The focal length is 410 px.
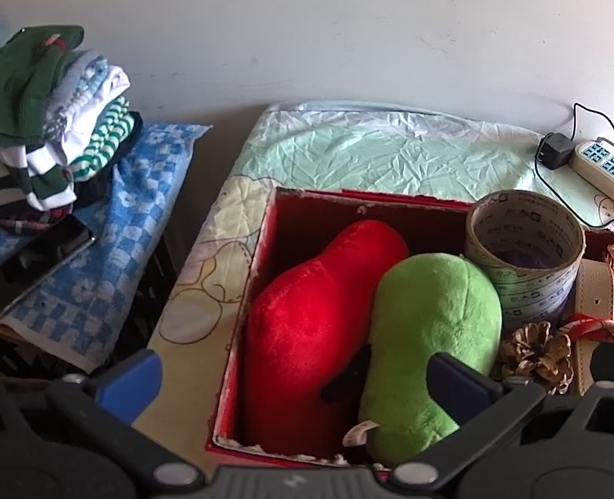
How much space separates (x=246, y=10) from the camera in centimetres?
53.8

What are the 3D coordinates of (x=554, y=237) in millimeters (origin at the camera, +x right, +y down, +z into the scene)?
(172, -9, 247)

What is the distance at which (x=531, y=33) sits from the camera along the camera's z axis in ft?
1.600

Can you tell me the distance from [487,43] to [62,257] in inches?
25.52

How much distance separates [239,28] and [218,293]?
0.423m

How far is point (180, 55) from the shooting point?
599 mm

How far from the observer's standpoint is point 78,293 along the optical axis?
386mm

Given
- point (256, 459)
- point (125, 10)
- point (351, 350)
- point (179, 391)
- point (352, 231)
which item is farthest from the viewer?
point (125, 10)

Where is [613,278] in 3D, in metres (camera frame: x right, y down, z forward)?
(0.217, 0.019, 0.229)

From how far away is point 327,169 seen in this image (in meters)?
0.516

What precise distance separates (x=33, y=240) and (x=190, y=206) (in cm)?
41.3

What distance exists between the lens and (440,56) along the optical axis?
1.802 feet

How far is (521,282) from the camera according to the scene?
0.692 ft

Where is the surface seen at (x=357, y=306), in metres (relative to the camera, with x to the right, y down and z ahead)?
(0.028, 0.031, 0.220)

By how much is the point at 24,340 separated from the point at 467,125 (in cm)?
66.7

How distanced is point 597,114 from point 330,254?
625mm

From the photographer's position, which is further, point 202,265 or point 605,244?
point 202,265

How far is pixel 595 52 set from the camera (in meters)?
0.476

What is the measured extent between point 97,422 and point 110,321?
1.150ft

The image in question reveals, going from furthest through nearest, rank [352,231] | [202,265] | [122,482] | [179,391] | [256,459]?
[202,265], [179,391], [352,231], [256,459], [122,482]

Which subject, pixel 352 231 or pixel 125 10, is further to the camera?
pixel 125 10

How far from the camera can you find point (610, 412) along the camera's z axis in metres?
0.071
